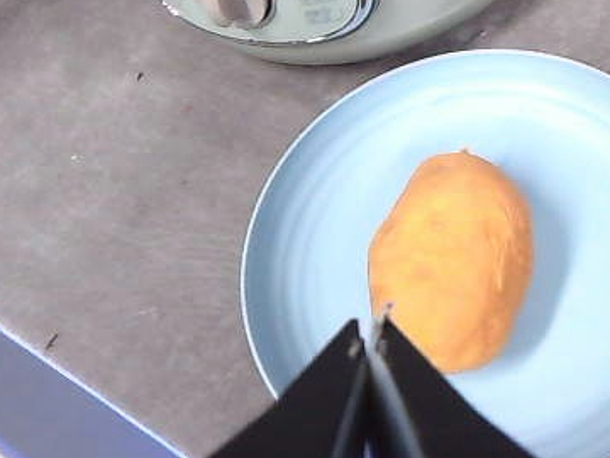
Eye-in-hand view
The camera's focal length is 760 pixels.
whats closer to the camera the spot at (407, 221) or the spot at (353, 161)
Answer: the spot at (407, 221)
Do you have the orange-brown potato in sight? True or false?
Answer: true
If I'm looking through this camera, how far away is the spot at (373, 55), in inches? Round it.
Answer: 15 in
